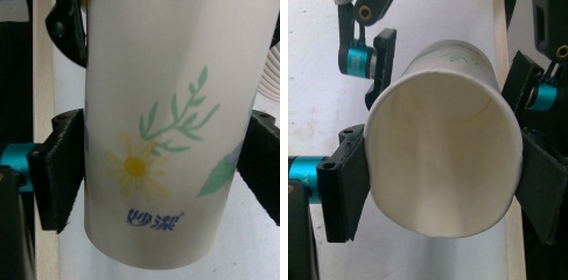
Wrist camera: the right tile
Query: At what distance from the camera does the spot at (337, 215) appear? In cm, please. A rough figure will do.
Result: I'd say 7 centimeters.
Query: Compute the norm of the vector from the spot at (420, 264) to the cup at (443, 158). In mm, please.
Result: 105 millimeters or so.
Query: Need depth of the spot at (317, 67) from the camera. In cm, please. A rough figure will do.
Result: 24 centimeters or so.
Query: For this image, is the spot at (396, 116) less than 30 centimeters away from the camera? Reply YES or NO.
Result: YES
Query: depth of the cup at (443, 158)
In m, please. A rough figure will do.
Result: It's about 0.12 meters away.
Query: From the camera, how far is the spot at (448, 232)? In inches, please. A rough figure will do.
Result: 4 inches from the camera.
